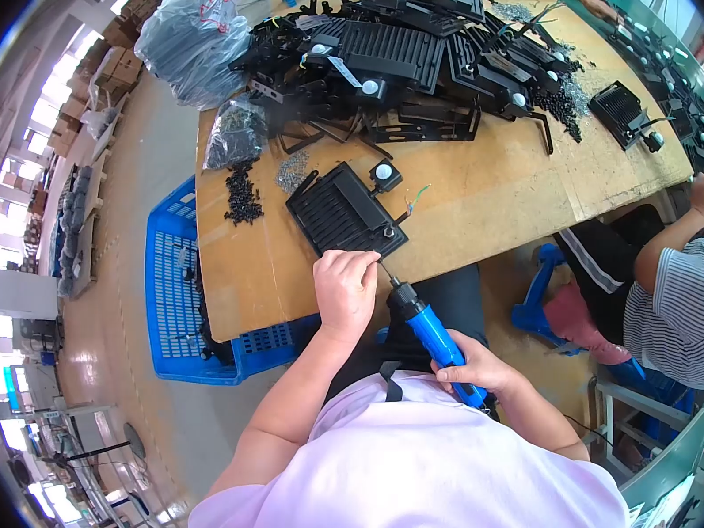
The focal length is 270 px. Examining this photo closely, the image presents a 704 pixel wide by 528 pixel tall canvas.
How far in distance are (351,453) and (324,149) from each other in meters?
0.48

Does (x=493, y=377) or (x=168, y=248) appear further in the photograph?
(x=168, y=248)

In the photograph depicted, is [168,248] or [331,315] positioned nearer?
[331,315]

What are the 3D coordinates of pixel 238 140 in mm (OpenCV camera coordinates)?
(-242, -261, 500)

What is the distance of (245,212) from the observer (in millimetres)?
507

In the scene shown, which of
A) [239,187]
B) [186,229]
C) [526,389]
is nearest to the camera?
[526,389]

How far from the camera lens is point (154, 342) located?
67.5 cm

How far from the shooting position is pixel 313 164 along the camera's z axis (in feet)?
1.58

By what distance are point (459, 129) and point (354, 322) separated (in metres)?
0.37

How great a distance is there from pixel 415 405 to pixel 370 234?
0.25 metres

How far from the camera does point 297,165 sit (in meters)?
0.49

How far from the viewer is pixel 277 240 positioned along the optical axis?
0.48 metres

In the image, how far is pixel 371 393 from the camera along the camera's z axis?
0.38m

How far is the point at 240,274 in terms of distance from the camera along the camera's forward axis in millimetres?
490

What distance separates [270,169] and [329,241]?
218 mm

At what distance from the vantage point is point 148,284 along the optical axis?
73.2cm

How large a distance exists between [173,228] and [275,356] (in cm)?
64.3

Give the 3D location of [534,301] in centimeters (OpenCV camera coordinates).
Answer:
(70.2, 14.3, 87.5)

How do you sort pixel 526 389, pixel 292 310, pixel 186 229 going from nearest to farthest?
pixel 526 389, pixel 292 310, pixel 186 229

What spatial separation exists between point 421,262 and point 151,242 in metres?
0.92

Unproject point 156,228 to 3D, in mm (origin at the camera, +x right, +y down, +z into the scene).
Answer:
(-728, -134, 815)

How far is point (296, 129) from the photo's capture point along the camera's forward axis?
0.48m

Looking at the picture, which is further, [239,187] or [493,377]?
[239,187]
